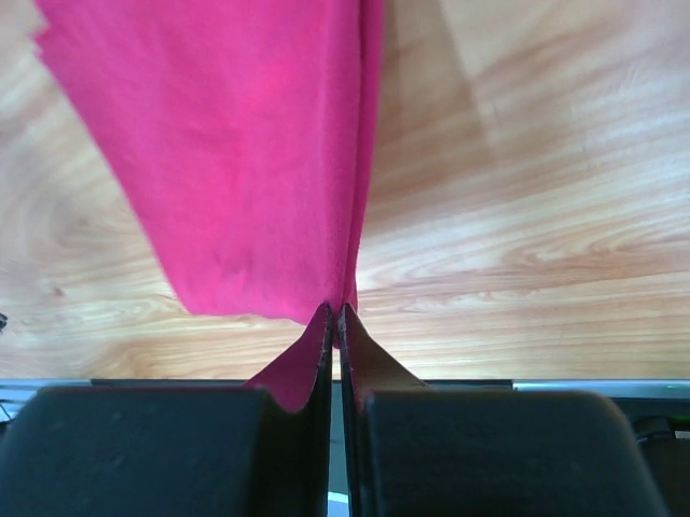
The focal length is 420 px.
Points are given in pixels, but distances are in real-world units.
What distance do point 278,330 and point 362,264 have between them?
0.098 metres

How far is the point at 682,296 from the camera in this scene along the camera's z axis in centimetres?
18.3

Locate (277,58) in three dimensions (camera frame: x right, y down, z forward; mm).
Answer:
(-32, -100, 209)

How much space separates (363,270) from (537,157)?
0.373 feet

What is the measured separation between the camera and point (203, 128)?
0.821 ft

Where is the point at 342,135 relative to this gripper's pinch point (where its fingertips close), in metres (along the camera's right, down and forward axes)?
(0.002, -0.075, 0.038)

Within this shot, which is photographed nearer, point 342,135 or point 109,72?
point 342,135

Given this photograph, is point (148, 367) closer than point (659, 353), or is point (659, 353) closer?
point (659, 353)

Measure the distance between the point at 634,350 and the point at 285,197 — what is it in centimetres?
19.7

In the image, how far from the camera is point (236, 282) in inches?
11.53

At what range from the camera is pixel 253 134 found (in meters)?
0.236

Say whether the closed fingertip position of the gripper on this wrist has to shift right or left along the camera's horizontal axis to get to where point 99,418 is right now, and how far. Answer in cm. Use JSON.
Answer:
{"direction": "left", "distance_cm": 1.8}

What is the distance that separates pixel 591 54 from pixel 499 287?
0.369ft

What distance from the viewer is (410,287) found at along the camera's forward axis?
0.799 feet

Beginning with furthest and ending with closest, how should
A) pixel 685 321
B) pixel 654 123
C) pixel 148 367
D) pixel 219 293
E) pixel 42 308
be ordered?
1. pixel 42 308
2. pixel 148 367
3. pixel 219 293
4. pixel 685 321
5. pixel 654 123

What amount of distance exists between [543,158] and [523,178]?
1.2cm

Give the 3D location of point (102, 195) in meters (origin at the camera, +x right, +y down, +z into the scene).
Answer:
(-0.192, -0.050, 0.336)

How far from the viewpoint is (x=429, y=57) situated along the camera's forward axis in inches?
7.33

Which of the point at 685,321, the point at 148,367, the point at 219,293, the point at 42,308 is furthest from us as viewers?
the point at 42,308

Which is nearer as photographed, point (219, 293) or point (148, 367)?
point (219, 293)

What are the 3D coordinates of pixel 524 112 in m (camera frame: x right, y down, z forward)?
(0.080, -0.062, 0.179)

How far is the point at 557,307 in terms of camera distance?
21.0 centimetres

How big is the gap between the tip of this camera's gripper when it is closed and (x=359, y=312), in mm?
122

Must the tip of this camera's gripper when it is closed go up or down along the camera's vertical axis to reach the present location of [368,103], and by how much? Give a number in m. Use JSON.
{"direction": "up", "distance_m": 0.092}

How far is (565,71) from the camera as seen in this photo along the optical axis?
166mm

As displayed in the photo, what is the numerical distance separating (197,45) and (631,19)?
20.2cm

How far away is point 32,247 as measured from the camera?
42.5 centimetres
